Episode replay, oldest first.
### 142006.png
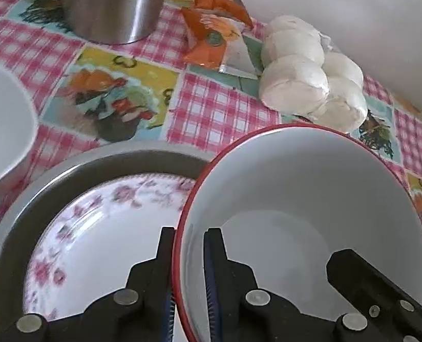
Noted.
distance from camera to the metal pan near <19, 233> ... 167 mm
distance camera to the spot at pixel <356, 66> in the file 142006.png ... 372 mm
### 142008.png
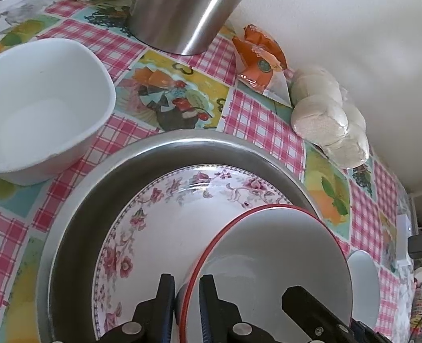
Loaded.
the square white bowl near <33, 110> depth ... 174 mm
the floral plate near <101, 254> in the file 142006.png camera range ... 209 mm
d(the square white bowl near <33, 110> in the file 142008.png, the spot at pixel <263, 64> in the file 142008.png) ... 269 mm
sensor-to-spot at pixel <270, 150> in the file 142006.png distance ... 131 mm
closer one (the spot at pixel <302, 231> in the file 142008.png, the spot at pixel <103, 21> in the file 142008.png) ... The spot at pixel <302, 231> in the file 142008.png
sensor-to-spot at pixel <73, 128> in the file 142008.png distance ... 184 mm
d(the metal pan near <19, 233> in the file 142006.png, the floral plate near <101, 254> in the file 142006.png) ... 62 mm
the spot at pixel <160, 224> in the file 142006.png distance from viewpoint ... 235 mm
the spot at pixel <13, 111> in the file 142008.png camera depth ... 159 mm
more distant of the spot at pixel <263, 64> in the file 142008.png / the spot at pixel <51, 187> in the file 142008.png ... The spot at pixel <263, 64> in the file 142008.png
